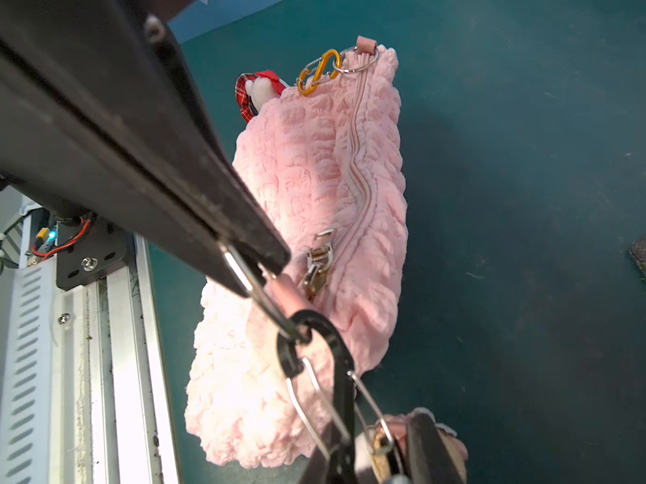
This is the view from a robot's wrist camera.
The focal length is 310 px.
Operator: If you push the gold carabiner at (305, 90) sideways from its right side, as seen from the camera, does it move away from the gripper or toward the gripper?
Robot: away from the gripper
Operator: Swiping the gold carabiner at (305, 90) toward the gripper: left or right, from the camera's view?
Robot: right
